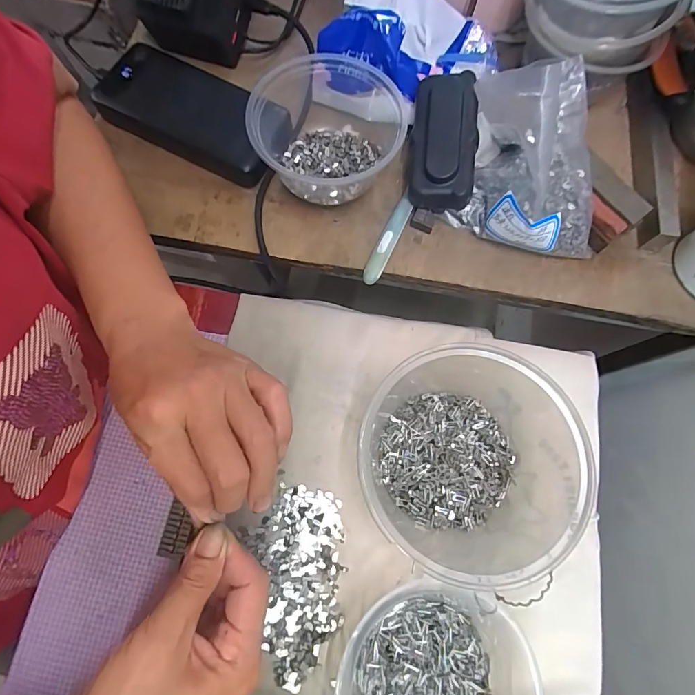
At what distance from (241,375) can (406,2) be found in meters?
0.32

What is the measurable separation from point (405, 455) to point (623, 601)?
1.306ft

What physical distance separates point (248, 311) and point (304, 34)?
24.6 centimetres

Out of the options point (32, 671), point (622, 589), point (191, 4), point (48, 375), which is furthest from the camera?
point (622, 589)

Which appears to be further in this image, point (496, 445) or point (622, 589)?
point (622, 589)

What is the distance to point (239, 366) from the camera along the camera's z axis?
0.22 m

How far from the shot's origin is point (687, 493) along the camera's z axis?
46.7cm

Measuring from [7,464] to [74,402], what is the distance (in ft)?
0.15

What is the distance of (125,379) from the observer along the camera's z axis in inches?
8.22

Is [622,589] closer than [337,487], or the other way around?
[337,487]

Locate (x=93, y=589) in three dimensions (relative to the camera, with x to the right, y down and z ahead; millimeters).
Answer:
(-176, 168, 284)

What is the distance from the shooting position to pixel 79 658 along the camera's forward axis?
0.27 metres

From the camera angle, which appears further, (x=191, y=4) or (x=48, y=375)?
(x=191, y=4)

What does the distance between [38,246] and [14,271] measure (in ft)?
0.09

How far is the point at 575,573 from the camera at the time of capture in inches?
11.88

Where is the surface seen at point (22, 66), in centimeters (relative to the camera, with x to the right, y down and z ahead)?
(-18.2, -15.8, 23.0)

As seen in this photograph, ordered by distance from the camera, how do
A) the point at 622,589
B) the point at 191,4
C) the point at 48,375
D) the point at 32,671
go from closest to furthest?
the point at 48,375 < the point at 32,671 < the point at 191,4 < the point at 622,589

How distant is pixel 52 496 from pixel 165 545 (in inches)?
3.06

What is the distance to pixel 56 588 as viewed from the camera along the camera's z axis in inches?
11.17

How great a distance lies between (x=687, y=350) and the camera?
35.0cm

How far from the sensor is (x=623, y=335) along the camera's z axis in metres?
0.50

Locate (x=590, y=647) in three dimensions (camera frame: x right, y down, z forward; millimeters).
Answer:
(174, 215, 290)

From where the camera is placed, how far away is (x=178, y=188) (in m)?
0.34
